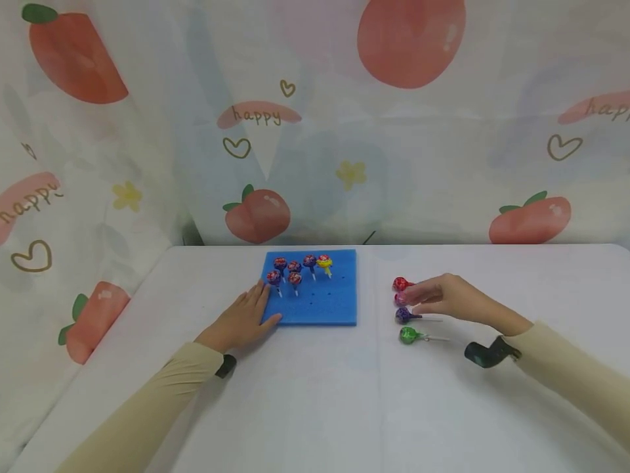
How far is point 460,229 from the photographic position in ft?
2.178

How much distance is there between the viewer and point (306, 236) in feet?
2.616

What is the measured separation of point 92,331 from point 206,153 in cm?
41.2

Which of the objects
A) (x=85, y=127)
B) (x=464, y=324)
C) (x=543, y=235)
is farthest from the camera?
(x=543, y=235)

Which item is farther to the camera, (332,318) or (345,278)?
(345,278)

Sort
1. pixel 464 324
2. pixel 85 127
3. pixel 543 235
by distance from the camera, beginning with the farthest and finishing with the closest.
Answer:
pixel 543 235 > pixel 85 127 > pixel 464 324

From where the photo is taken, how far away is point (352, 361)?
1.608 ft

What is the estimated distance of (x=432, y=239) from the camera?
2.318 feet

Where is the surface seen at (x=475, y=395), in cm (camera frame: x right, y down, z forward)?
(22.3, 24.5, 42.8)

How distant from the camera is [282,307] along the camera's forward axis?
568 millimetres

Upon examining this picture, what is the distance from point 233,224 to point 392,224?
0.365m

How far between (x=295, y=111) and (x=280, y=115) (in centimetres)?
3.3

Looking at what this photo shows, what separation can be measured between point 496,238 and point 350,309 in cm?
38.1

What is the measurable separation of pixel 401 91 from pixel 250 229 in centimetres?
46.0

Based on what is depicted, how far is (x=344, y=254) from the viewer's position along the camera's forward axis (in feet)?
2.185

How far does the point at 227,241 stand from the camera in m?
0.790

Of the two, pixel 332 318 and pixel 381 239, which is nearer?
pixel 332 318

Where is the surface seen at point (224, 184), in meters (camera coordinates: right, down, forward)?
(-0.193, -0.124, 0.689)

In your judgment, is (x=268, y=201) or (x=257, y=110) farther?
(x=268, y=201)

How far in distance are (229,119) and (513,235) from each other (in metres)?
0.640

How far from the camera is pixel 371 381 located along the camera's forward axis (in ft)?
1.519

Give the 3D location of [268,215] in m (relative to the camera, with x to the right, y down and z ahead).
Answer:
(-0.110, -0.055, 0.757)

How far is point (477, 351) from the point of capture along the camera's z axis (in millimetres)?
402
